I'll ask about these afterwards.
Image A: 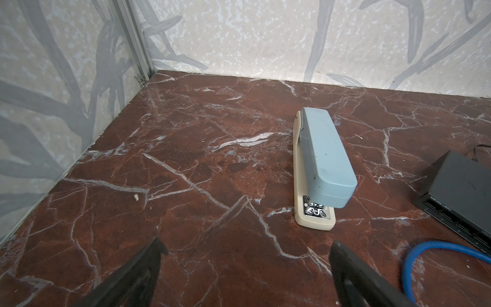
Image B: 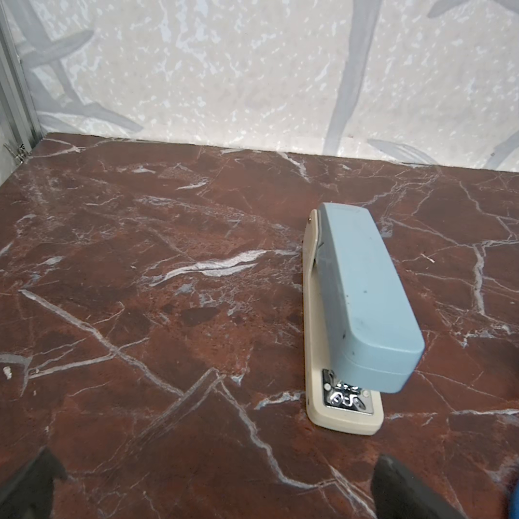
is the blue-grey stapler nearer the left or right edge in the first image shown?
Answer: Right.
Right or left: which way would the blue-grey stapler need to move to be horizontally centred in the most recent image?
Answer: Left.
